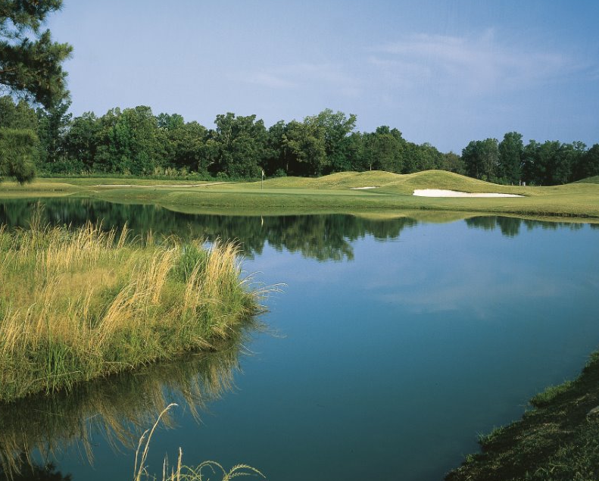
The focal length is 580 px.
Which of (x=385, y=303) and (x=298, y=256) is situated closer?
(x=385, y=303)

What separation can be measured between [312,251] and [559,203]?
2603cm

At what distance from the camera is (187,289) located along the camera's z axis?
1016 centimetres

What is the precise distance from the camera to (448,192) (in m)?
50.1

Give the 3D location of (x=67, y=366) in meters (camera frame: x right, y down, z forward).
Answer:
(-3.17, 1.72, 7.84)

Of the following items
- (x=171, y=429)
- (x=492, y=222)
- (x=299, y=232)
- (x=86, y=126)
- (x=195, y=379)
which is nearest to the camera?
(x=171, y=429)

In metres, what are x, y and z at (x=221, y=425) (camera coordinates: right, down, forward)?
(-0.92, 2.17, 6.85)

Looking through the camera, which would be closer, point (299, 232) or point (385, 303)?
point (385, 303)

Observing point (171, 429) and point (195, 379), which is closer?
point (171, 429)

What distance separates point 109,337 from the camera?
27.7ft

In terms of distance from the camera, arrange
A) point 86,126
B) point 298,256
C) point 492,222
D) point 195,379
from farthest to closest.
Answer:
point 86,126
point 492,222
point 298,256
point 195,379

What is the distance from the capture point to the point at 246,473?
5.70m

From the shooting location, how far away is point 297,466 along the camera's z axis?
233 inches

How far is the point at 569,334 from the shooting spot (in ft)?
36.1

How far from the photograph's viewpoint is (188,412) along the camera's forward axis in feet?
23.6

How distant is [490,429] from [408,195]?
4239cm

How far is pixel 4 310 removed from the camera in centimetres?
832

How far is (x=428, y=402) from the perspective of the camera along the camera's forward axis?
759 centimetres

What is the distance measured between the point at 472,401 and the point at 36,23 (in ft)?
38.4

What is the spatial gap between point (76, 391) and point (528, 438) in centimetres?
547

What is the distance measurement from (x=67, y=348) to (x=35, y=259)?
203 inches

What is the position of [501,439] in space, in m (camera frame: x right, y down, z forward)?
(2.16, 2.13, 6.34)

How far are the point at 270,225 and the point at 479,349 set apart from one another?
19.9 metres
